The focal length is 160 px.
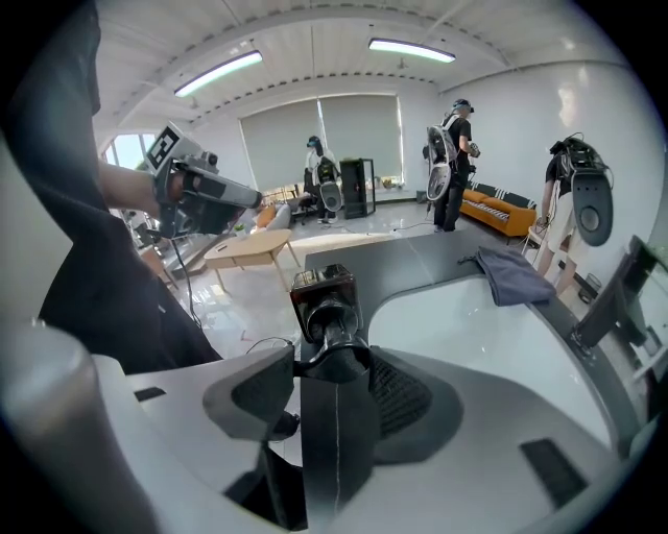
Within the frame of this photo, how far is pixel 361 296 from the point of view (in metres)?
0.251

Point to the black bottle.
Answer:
(326, 304)

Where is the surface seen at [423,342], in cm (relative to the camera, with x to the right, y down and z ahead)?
(12.6, 10.4, 19.1)

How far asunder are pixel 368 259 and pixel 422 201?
151.18 inches

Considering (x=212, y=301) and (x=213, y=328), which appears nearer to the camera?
(x=213, y=328)

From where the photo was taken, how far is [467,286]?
0.233 m

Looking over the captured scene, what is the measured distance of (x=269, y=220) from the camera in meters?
2.608

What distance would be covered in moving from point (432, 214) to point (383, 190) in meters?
1.218

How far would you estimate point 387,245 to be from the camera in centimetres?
37.1

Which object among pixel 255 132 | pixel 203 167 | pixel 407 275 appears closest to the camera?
pixel 203 167

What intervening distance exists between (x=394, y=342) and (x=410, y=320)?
43mm

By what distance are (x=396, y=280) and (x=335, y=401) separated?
0.210 m

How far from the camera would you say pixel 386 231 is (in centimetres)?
227.9

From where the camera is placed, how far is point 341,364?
0.097 metres

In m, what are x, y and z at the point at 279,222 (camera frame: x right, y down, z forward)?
(-0.933, -0.795, 2.566)

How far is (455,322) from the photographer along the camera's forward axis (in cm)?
20.0

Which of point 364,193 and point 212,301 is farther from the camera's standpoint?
point 364,193

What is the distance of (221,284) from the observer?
5.135ft
